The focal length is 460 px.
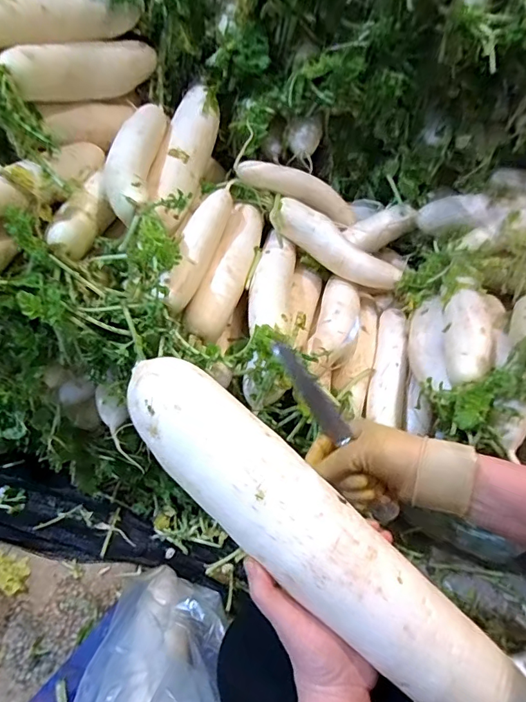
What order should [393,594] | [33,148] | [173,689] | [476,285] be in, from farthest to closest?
[476,285], [33,148], [173,689], [393,594]

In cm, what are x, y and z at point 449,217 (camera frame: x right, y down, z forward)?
(33.0, -23.6, 84.6)

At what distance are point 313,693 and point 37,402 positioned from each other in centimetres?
63.9

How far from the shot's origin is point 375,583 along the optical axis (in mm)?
306

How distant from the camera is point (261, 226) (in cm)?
82.7

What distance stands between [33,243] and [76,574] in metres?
0.619

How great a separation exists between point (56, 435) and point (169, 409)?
0.542 m

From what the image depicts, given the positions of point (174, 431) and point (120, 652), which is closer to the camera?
point (174, 431)

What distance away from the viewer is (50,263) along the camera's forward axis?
610 mm

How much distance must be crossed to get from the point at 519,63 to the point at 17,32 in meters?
0.743

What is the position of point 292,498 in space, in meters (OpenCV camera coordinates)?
(0.020, 0.103, 0.314)

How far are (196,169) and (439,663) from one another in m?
0.718

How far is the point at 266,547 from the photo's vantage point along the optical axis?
31.1 cm

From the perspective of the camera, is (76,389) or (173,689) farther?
(76,389)

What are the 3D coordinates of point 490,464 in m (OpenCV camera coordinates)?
(0.193, 0.097, 0.392)

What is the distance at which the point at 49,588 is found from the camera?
814mm

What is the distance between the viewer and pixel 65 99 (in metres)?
0.685

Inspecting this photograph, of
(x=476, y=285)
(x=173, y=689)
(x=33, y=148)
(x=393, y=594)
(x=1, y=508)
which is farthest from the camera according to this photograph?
(x=1, y=508)

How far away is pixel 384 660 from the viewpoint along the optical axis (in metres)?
0.306

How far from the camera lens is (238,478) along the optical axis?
1.029ft

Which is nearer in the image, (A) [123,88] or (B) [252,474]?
(B) [252,474]

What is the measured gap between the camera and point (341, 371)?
2.500 ft

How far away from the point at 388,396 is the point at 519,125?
20.43 inches
